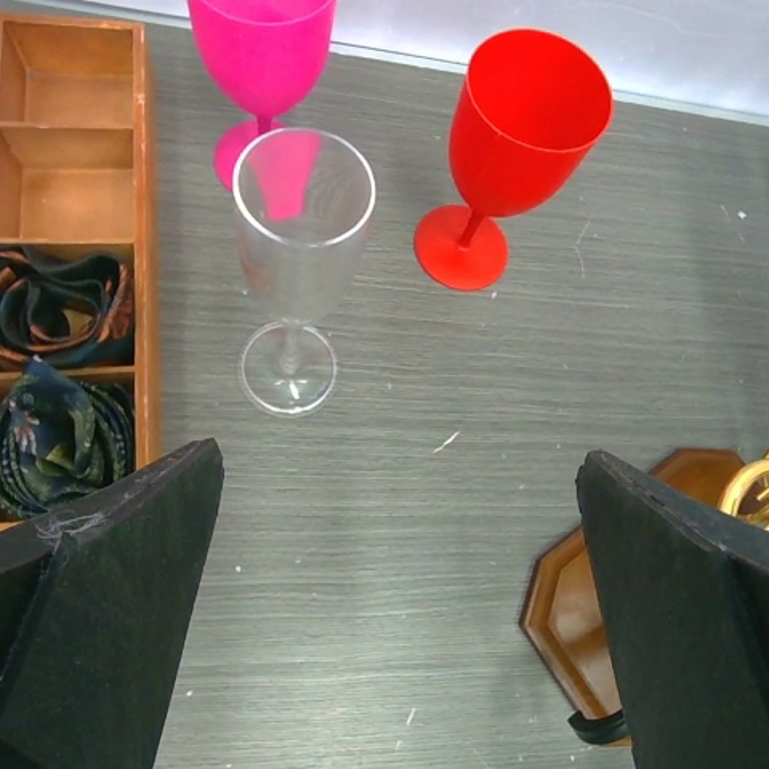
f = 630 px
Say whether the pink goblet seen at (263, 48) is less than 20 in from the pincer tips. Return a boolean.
True

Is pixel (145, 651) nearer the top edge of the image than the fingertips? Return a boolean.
False

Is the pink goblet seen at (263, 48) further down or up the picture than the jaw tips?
Up

